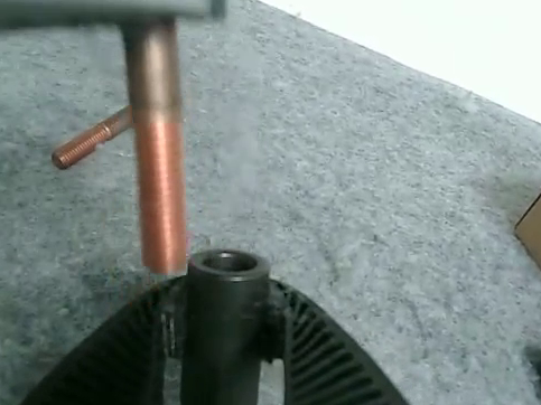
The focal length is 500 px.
I'm wondering how far pixel column 155, row 48 is from the black sleeve near column 221, row 339. Answer in centimeters. Number only.
Answer: 6.5
Which one is farther, camera-wise: pixel column 78, row 264 or the black sleeve near column 221, row 339?
Answer: pixel column 78, row 264
Taking 60 cm as the threshold, is pixel column 423, row 139 beyond it from the camera?
Answer: No.
What's the distance from my viewpoint to pixel column 305, row 273 in centimeters? Number only.
Answer: 21.9
Which of the two, pixel column 67, row 152 or pixel column 233, row 105, is further from the camera?
Answer: pixel column 233, row 105
closer one? pixel column 276, row 138 / pixel column 155, row 48
Answer: pixel column 155, row 48
Say how far pixel column 276, row 138 is from pixel column 233, row 105. Answer in centimeters. Number only.
Answer: 3.6
